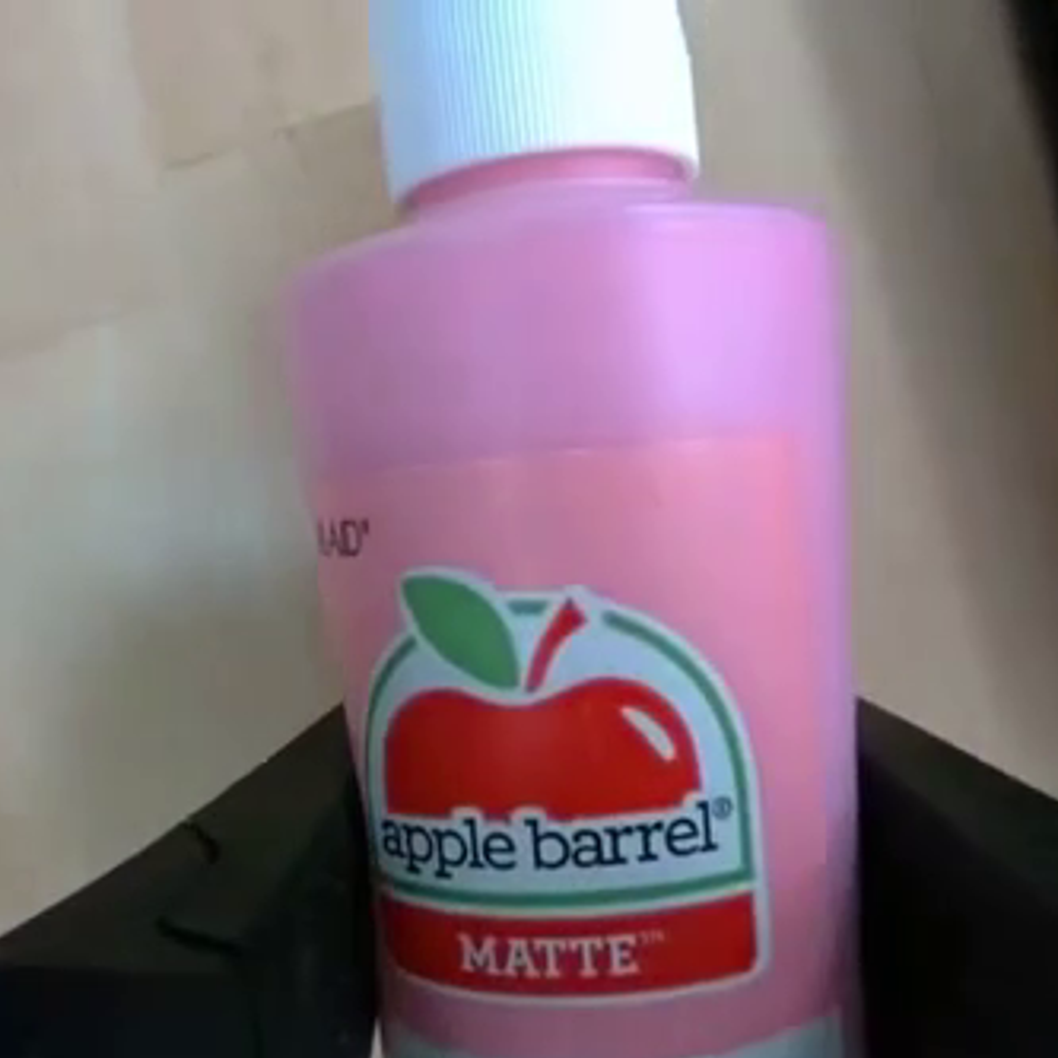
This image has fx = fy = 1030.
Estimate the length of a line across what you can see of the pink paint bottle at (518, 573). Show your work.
Actual size ≈ 4.2 cm
Edges: (322, 580), (846, 563)
Apparent size = √((846 - 322)² + (580 - 563)²) = 524 px
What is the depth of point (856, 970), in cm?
8.1
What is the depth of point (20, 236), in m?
0.127
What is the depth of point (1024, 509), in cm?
12.8
